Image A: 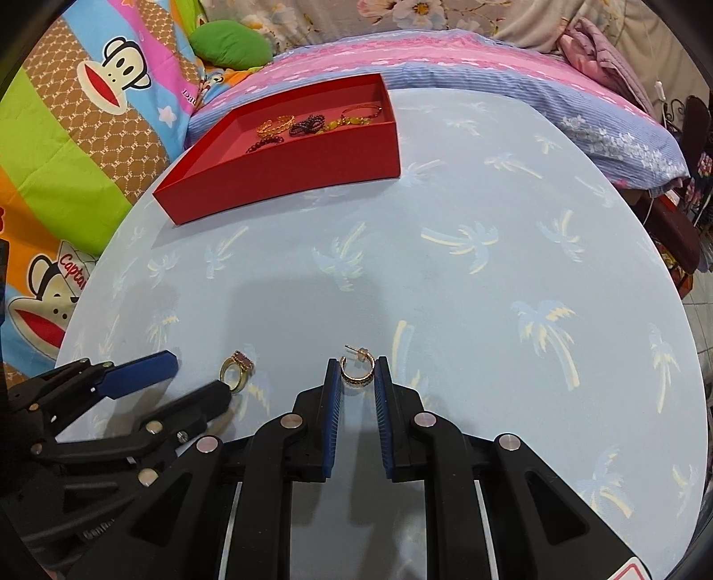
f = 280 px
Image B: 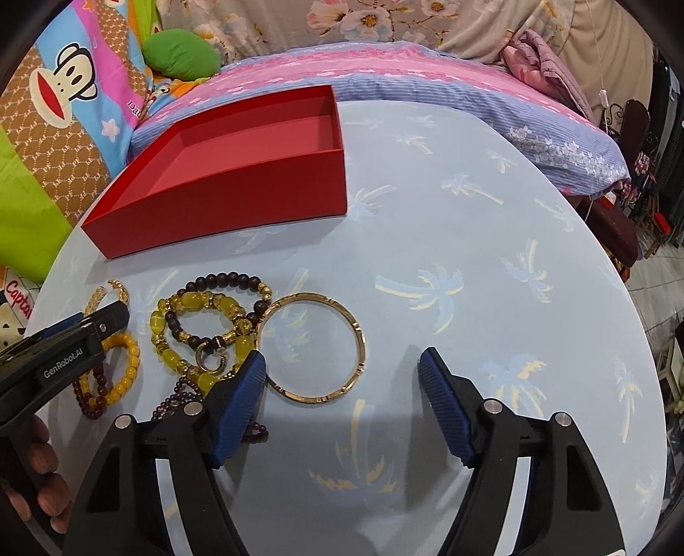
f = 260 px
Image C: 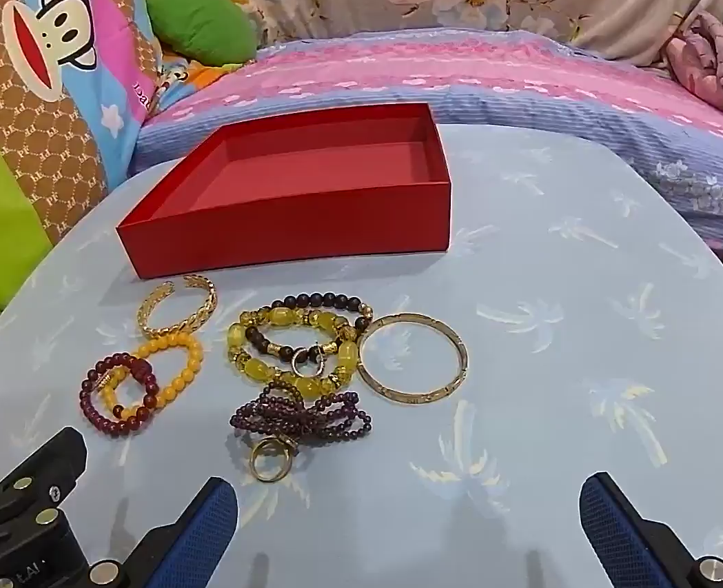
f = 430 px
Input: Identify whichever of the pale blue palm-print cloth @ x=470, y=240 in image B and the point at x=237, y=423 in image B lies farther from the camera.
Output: pale blue palm-print cloth @ x=470, y=240 in image B
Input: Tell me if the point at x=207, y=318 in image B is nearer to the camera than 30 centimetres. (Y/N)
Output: Y
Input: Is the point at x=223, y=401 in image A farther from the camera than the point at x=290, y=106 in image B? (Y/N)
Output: N
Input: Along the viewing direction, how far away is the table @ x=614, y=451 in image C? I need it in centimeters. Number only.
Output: 15.7
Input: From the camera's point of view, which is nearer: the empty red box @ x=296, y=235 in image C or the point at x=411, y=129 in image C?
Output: empty red box @ x=296, y=235 in image C
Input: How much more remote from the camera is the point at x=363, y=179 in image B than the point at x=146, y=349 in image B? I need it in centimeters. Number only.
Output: 7.7
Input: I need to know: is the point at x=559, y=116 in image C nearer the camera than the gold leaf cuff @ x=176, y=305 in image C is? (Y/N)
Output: N
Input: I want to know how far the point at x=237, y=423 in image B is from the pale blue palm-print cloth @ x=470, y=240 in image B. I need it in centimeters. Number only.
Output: 17.0
